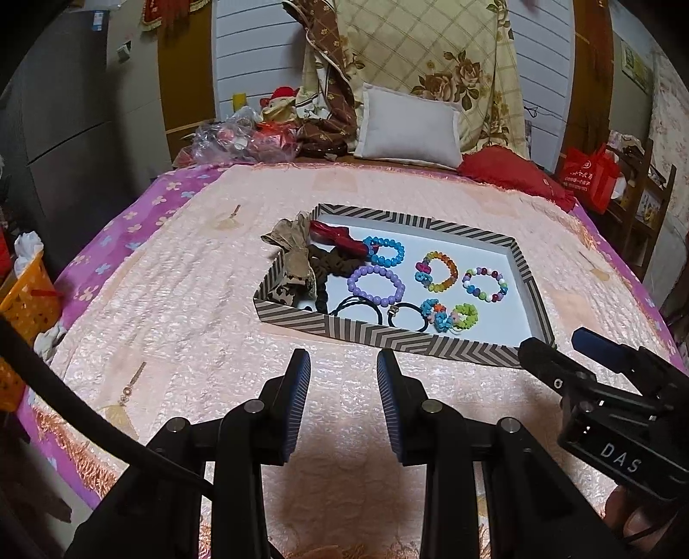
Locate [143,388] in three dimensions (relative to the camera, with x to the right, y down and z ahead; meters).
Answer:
(-0.215, 0.106, 0.207)

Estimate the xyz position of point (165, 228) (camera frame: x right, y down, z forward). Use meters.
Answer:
(-0.360, -0.122, 0.434)

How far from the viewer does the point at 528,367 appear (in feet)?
0.39

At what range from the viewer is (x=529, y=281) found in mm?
299

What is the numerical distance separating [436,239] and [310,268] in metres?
0.23

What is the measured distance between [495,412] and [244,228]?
1.482 ft

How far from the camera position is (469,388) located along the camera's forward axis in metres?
0.23

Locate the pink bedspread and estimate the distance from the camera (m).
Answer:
[181, 301], 0.303 m

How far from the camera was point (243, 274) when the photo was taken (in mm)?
343

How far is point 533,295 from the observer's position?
28.4 cm

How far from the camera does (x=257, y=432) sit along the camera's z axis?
70 mm

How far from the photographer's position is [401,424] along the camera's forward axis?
0.246 feet

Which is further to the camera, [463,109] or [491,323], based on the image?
[463,109]

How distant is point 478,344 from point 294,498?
20.8cm

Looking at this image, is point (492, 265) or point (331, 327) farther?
point (492, 265)

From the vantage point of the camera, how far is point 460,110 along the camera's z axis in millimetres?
861

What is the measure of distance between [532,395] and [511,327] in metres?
0.09

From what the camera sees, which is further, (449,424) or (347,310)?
(347,310)
